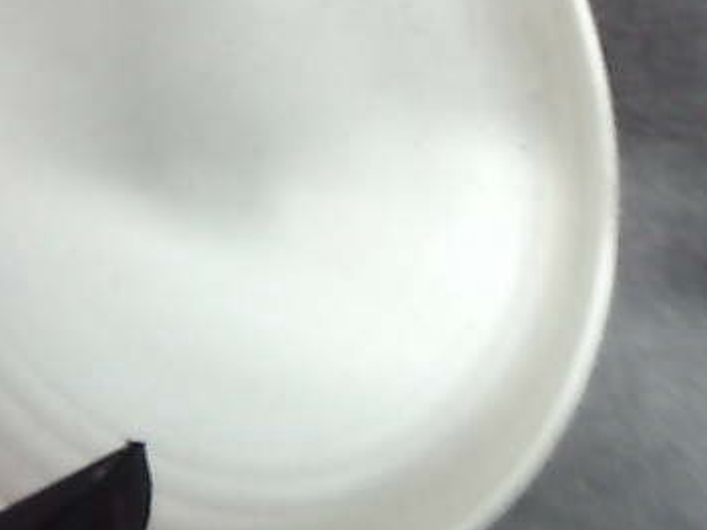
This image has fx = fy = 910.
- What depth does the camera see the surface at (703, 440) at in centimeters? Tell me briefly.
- Roughly 18.0 centimetres.
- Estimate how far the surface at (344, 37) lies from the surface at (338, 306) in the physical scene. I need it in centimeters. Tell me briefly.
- 5.9 centimetres
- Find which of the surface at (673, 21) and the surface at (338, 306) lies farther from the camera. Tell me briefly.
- The surface at (338, 306).
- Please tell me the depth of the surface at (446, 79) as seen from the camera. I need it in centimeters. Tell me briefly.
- Somewhere near 17.2 centimetres.
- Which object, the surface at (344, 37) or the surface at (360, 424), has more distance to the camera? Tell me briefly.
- Looks like the surface at (360, 424).
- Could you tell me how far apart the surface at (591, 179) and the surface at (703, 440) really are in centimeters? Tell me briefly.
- About 6.3 centimetres apart.
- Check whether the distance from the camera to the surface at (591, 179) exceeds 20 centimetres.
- No.
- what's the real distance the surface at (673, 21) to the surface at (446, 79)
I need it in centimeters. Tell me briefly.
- Best guess: 4.2 centimetres.
